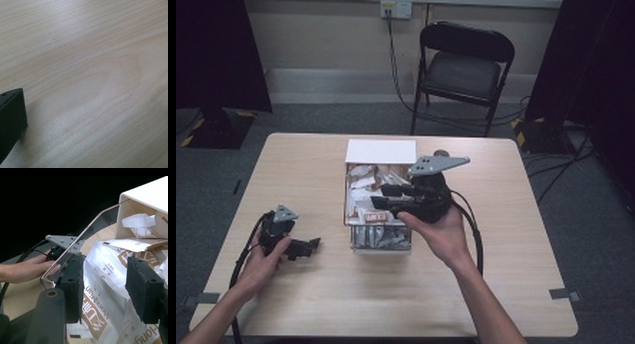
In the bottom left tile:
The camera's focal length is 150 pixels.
what is the distance from camera to the spot at pixel x=66, y=248 minus the distance to the white packet at x=102, y=291
In cm, please.
roughly 17.9 cm

what is the distance from camera to the spot at pixel x=110, y=200 minus the distance to the spot at pixel x=131, y=211
In cm, please.
roughly 64.0 cm

what is the distance from camera to the spot at pixel x=158, y=201 minus the distance to the spot at pixel x=152, y=306
In cm, please.
roughly 5.3 cm

what is the distance from camera to the spot at pixel x=10, y=286 minus the distance to the spot at pixel x=153, y=205
In cm, please.
roughly 32.9 cm

Using depth, how far is the spot at pixel x=152, y=306 from the spot at pixel x=110, y=200? In cm, please.
roughly 80.9 cm

